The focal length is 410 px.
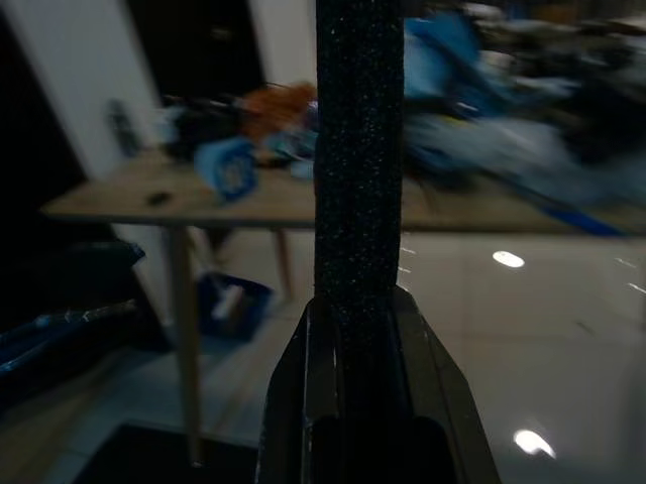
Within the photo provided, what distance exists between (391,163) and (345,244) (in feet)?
0.07

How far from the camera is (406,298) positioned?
9.1 centimetres

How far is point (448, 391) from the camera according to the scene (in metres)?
0.07

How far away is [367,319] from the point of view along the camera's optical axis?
9.0 cm

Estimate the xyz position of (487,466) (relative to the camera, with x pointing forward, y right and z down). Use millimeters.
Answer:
(61, 24, 34)

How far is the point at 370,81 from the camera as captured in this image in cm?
8.5

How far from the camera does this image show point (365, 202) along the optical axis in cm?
8.8

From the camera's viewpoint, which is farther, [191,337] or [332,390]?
[191,337]

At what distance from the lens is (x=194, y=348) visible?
830mm

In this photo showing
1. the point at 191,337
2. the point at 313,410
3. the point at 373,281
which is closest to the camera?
the point at 313,410

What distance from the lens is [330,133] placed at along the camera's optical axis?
8.9 centimetres

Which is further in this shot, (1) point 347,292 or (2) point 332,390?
(1) point 347,292

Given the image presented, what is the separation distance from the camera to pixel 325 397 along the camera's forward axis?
0.215 ft

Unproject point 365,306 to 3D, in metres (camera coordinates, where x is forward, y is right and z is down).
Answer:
(0.090, 0.009, 0.015)

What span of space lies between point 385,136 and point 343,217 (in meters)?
0.02

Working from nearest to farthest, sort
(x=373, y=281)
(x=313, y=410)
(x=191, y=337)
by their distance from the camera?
1. (x=313, y=410)
2. (x=373, y=281)
3. (x=191, y=337)

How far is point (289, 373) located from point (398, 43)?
0.07 m

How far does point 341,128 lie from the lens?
0.09m

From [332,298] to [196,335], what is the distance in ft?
2.62

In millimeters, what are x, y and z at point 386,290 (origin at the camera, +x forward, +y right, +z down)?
(90, 14, 12)

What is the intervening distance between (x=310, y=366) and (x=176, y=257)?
744 mm

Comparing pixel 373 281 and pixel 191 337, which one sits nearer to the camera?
pixel 373 281
